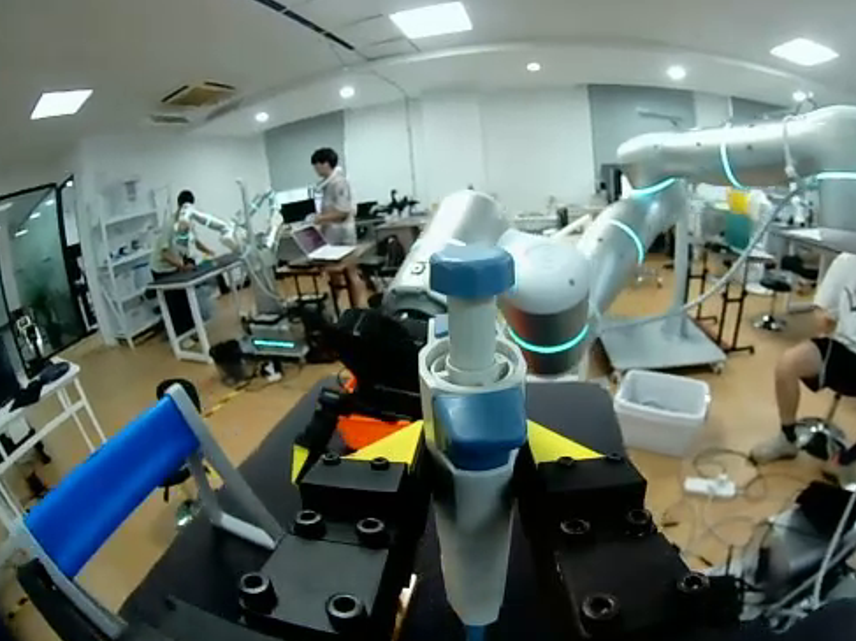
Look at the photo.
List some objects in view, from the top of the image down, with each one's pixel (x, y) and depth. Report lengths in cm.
black monitor: [299, 209], 549.8 cm
white table: [408, 229], 415.6 cm
laptop: [308, 237], 264.5 cm
white table: [190, 280], 237.7 cm
white plastic bin: [661, 413], 133.9 cm
white power strip: [696, 485], 116.4 cm

